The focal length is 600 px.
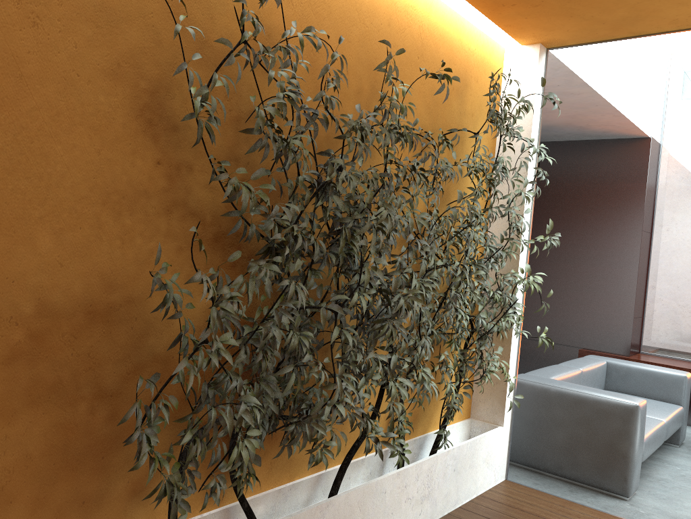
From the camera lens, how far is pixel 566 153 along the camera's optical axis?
278 inches

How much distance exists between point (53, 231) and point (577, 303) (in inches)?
245

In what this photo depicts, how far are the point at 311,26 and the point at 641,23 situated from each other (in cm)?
229

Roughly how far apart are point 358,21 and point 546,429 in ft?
10.2

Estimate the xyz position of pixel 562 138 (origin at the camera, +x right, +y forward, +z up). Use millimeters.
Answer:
(2531, 6982, 1405)

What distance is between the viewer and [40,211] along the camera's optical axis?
1828mm

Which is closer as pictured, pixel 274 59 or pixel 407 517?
pixel 274 59

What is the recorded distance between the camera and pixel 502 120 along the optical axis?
3.30m

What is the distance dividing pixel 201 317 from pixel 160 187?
0.53 meters

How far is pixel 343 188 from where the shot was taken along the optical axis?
2.43 metres

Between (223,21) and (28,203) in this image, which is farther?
(223,21)

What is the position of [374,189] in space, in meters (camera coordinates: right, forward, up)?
(0.13, 2.59, 0.30)

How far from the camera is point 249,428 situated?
240 cm

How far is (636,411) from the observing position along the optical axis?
13.1 feet

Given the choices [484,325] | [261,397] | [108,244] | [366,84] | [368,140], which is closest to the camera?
[108,244]

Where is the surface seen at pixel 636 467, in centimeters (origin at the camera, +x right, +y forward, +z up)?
(195, 402, -140)

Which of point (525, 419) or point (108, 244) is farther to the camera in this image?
point (525, 419)

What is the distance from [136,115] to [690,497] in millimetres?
4354

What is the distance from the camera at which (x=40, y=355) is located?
1.86 meters

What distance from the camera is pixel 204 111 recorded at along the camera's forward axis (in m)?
2.26

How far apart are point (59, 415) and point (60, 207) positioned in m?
0.67

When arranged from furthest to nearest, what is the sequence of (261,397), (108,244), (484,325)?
(484,325)
(261,397)
(108,244)

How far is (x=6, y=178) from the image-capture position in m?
1.75
